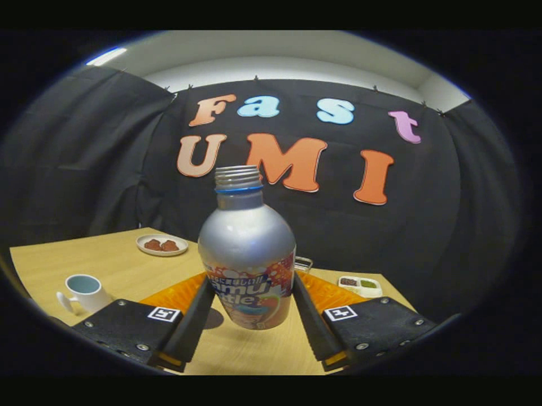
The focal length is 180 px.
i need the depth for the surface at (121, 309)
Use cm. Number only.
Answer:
5.2
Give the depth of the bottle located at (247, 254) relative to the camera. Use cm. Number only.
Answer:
10.0
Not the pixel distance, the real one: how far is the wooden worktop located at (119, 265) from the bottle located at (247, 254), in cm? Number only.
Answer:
57.4
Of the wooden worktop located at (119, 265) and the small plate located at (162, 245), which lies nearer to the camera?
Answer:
wooden worktop
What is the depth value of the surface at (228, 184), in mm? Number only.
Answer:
106
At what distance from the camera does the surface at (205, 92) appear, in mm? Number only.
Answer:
897
